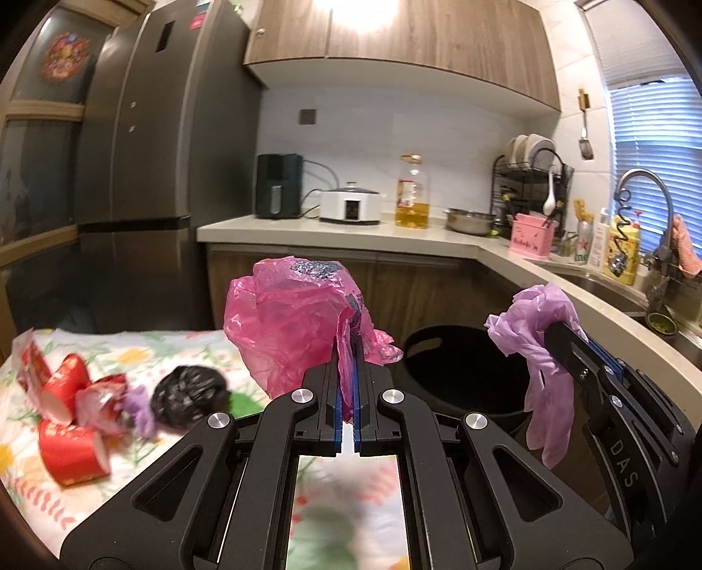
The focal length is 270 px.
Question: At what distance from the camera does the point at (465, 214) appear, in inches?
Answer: 44.1 in from the camera.

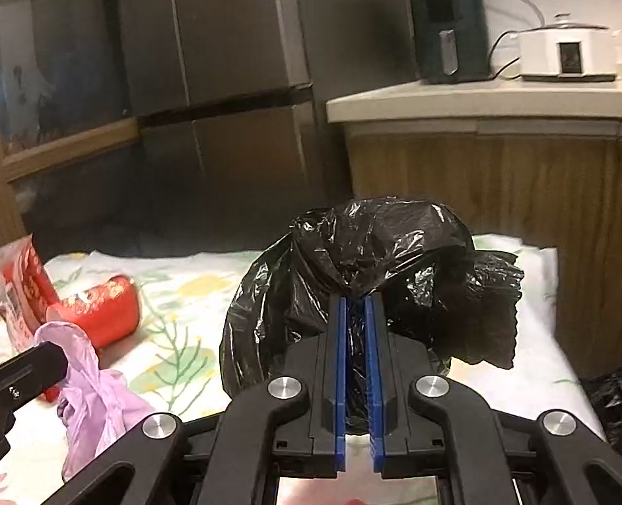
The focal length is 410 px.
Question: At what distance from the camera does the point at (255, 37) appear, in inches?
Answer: 31.4 in from the camera.

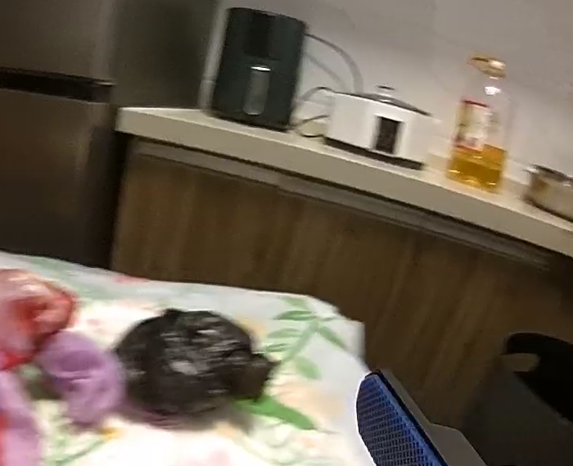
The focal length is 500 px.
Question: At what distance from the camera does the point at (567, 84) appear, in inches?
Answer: 52.7 in from the camera.

